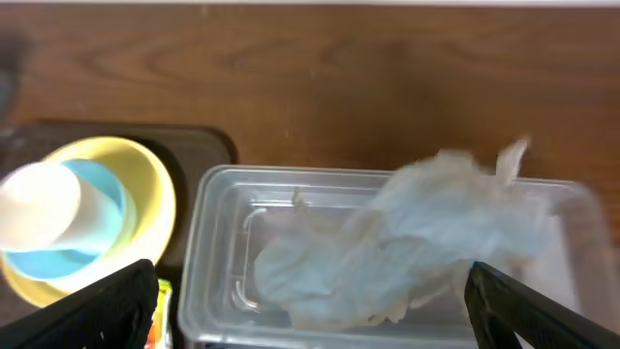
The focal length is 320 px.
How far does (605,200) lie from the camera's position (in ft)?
1.15

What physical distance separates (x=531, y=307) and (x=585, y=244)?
248 mm

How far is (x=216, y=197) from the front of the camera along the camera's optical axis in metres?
0.27

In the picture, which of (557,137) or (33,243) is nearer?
(33,243)

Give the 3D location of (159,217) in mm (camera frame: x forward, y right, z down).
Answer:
(346, -163, 49)

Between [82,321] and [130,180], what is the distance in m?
0.34

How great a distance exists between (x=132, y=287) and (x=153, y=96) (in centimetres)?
38.3

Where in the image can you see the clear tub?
(218,253)

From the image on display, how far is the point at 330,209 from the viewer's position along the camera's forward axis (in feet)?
1.16

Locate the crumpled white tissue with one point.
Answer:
(417, 233)

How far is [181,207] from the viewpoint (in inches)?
14.04

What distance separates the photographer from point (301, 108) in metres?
0.40

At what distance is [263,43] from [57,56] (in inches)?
11.40

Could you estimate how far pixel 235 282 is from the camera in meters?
0.33

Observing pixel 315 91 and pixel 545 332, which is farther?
pixel 315 91

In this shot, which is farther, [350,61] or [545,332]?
[350,61]

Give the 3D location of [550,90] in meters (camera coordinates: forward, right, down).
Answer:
(0.399, 0.312, -0.106)

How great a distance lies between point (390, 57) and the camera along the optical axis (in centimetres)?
42.0

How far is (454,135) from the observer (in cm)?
38.0
